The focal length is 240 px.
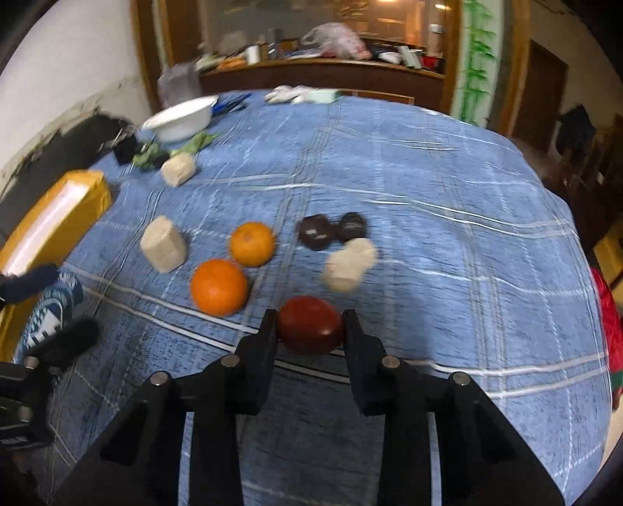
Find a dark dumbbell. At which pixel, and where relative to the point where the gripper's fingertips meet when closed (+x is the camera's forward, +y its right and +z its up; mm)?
(331, 230), offset (37, 15, 55)

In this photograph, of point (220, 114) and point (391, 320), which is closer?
point (391, 320)

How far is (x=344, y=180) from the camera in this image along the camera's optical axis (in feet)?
0.754

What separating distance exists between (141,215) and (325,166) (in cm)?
21.2

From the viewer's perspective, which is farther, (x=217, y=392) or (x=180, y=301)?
(x=180, y=301)

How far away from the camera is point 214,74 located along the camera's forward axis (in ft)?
2.353

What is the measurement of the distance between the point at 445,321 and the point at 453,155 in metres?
0.257

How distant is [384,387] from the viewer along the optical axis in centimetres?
6.9

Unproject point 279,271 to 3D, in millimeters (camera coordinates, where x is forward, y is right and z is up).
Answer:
(163, -19, -10)

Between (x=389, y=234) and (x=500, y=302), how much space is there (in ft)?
0.345

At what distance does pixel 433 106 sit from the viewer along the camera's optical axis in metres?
0.633

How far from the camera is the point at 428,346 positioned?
0.121m

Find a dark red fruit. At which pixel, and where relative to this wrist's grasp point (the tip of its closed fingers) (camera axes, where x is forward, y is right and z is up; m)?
[309,325], offset (-0.028, -0.001, 0.007)

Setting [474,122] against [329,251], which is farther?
[474,122]

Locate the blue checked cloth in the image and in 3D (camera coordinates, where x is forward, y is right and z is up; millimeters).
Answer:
[428,194], at (215, 122, 63)

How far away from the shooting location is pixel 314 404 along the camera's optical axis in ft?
0.348

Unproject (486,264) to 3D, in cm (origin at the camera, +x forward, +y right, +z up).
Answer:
(15.6, 14.4, -0.6)

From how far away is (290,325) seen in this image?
0.103 m

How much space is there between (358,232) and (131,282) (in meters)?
0.186

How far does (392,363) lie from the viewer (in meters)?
0.077
